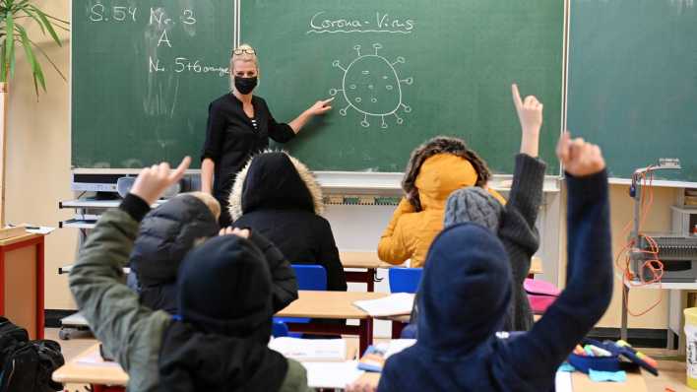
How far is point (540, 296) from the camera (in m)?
3.557
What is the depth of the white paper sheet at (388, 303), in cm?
318.2
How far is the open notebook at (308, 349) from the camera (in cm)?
268.9
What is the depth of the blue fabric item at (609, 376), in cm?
240.8
